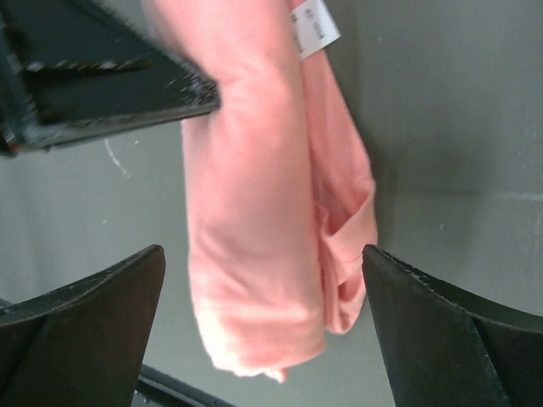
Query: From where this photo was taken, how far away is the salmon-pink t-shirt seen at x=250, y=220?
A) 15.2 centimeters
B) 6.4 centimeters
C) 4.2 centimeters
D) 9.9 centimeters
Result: A
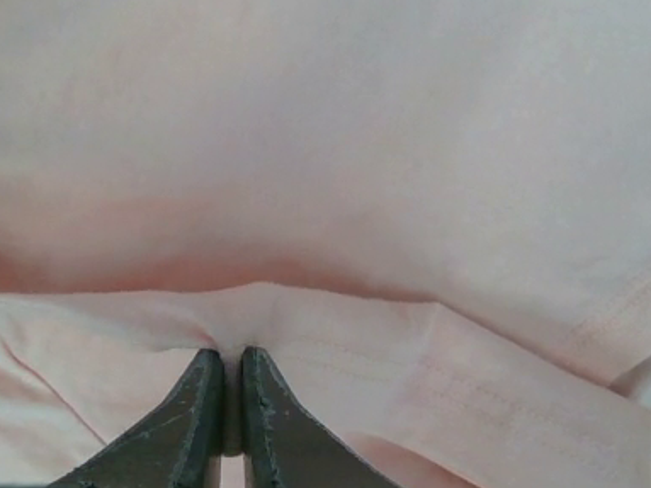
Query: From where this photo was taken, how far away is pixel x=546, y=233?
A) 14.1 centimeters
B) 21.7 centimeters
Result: B
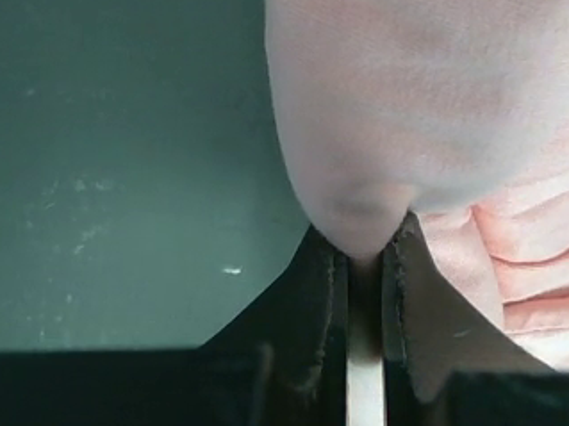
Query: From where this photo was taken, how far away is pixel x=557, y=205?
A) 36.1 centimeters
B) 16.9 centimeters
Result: B
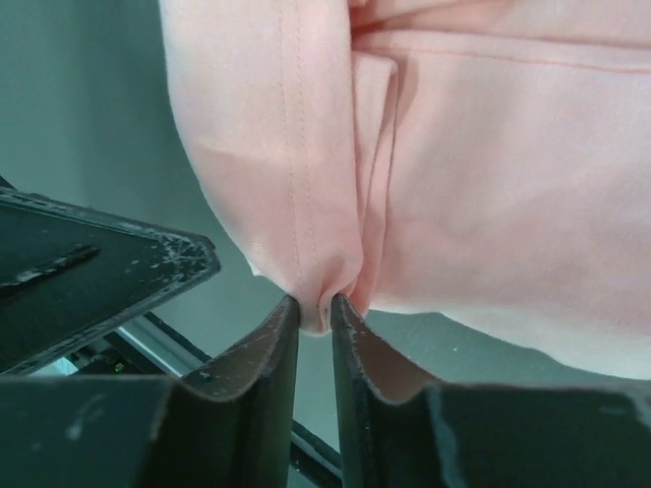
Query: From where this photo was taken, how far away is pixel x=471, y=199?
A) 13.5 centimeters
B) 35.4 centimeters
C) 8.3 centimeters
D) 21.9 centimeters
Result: A
